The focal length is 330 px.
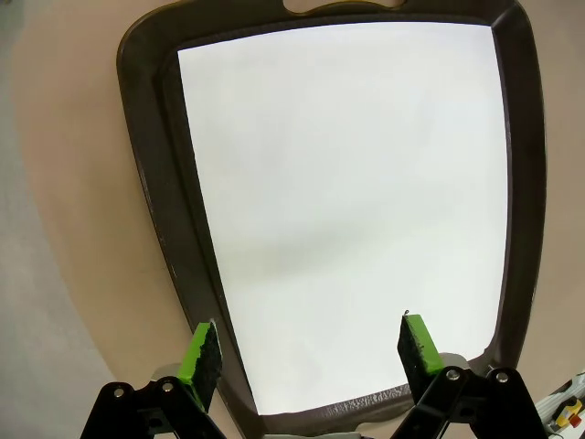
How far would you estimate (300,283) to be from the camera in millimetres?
234

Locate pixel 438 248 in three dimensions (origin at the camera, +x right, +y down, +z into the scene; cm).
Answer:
(11.0, 1.0, 24.3)

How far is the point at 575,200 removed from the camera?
0.848 feet

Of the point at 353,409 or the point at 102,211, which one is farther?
the point at 353,409

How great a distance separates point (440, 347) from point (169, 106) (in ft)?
0.982

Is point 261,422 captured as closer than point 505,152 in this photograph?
No

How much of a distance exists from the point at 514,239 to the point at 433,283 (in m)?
0.089

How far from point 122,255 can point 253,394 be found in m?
0.161

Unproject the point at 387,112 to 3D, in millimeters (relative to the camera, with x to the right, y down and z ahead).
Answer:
(59, -82, 203)

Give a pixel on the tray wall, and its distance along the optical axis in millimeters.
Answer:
[160,229], 190 millimeters

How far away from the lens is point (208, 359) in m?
0.122

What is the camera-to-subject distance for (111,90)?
0.171 meters

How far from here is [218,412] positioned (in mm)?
263

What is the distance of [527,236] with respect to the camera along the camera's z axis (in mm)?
237

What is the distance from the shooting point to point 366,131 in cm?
20.5

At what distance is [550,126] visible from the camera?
0.227m

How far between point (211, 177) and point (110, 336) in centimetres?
15.3

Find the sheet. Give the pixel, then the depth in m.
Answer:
(347, 202), 0.219 m

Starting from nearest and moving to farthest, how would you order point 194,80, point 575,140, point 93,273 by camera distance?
point 194,80 → point 93,273 → point 575,140
